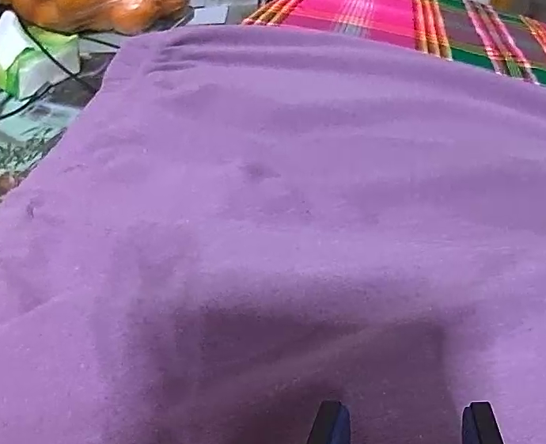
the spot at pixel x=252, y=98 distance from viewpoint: 26.5 centimetres
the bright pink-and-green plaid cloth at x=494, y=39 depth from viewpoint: 42.9 centimetres
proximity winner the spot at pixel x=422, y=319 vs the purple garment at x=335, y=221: the spot at pixel x=422, y=319
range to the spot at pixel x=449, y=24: 44.5 centimetres
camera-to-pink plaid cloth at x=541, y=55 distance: 41.6 centimetres
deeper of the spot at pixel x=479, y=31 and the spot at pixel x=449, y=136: the spot at pixel x=479, y=31
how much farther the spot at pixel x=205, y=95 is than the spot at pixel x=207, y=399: 12.9 centimetres
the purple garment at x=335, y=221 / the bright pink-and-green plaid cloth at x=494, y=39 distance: 35.3 centimetres
